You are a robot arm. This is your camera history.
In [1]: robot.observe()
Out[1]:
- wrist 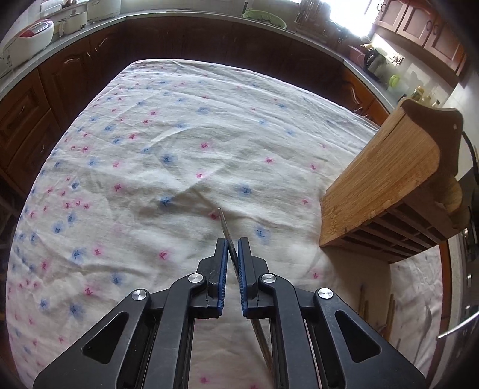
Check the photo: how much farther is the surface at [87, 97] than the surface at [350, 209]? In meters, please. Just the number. 0.559
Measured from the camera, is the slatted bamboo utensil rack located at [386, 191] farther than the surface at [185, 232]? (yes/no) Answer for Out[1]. no
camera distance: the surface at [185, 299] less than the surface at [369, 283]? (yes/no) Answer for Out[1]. yes
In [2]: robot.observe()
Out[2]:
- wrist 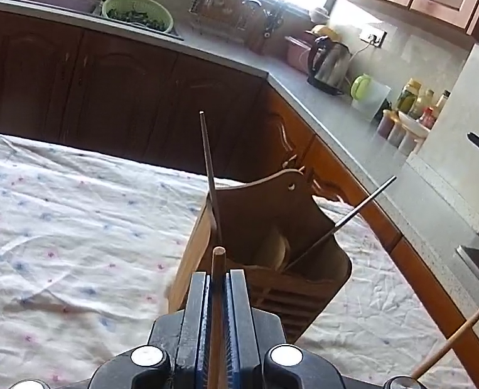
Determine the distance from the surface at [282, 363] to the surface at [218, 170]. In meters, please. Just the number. 1.569
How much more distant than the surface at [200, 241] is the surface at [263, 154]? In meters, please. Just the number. 1.056
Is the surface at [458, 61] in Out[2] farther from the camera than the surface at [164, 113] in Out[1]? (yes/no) yes
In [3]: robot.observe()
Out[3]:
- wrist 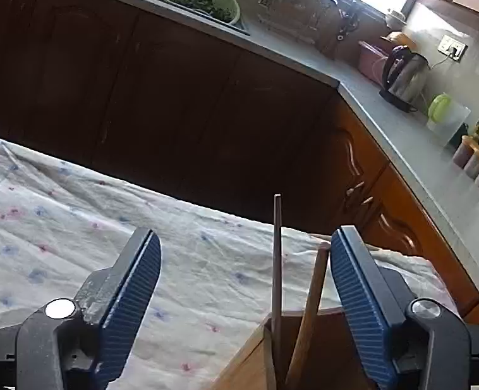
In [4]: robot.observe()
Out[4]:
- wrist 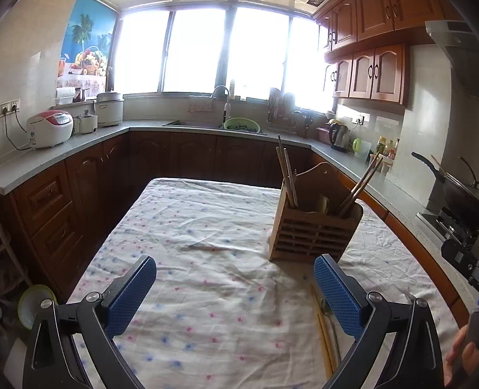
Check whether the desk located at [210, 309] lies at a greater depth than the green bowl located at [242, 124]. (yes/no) no
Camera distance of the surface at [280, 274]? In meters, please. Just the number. 0.315
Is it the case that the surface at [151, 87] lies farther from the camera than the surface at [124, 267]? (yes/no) yes
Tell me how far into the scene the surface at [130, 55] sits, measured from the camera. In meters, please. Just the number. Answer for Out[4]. 1.587
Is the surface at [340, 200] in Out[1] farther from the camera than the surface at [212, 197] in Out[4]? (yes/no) no
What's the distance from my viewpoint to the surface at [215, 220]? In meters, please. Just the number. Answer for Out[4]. 0.445
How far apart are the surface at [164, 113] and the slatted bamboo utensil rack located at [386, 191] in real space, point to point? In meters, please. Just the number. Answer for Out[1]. 0.238
